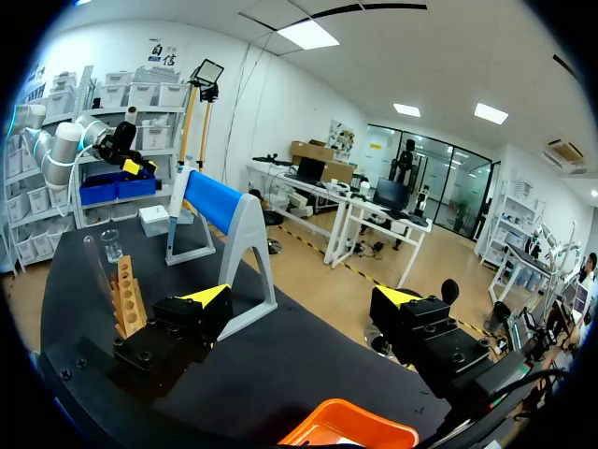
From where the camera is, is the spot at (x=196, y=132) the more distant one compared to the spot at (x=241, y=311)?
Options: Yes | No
Yes
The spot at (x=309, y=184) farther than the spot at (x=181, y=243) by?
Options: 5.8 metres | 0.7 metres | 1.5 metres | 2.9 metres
1.5 metres
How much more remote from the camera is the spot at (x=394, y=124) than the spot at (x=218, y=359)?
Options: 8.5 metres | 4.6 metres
4.6 metres
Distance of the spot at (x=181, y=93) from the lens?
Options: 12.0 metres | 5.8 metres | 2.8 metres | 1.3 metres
1.3 metres
